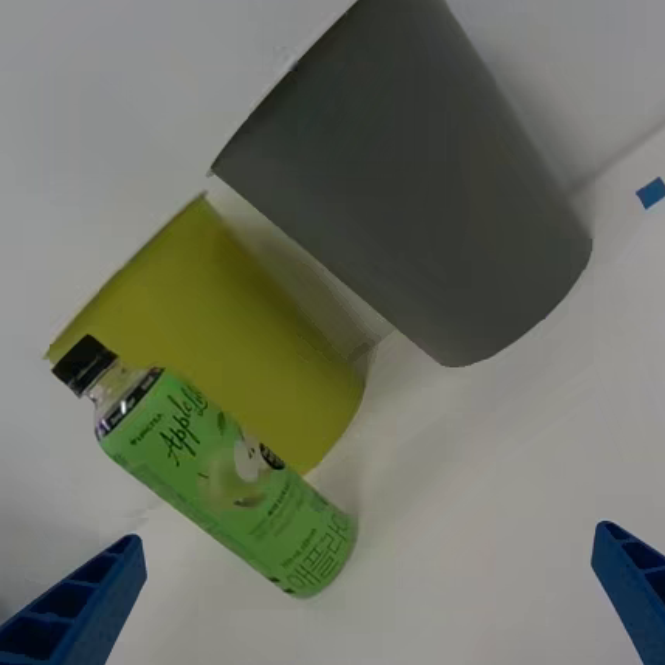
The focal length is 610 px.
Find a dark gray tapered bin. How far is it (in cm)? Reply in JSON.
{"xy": [394, 149], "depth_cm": 36.7}
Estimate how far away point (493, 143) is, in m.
0.389
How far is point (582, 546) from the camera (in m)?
0.258
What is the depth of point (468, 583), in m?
0.291
